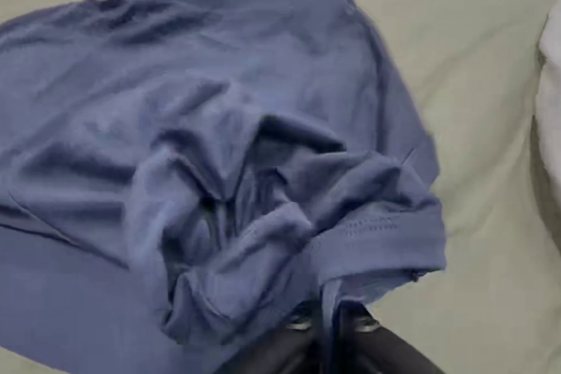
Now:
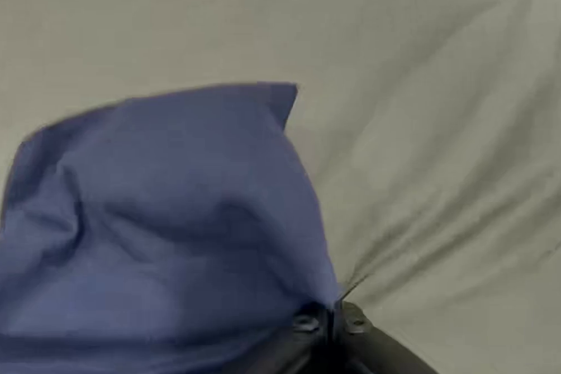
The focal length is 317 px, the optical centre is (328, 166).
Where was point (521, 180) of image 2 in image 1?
[424, 44]
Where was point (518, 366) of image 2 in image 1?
[424, 123]
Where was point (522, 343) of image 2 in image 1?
[426, 112]
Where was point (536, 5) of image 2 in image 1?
out of view
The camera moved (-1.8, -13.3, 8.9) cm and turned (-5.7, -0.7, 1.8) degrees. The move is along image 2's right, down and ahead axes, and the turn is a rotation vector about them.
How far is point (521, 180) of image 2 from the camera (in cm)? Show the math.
In image 1: (424, 44)
Lens distortion: too large to triangulate
Estimated depth ≈ 13.9 cm
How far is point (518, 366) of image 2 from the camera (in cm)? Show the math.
In image 1: (424, 123)
Lens distortion: too large to triangulate
Estimated depth ≈ 10.1 cm
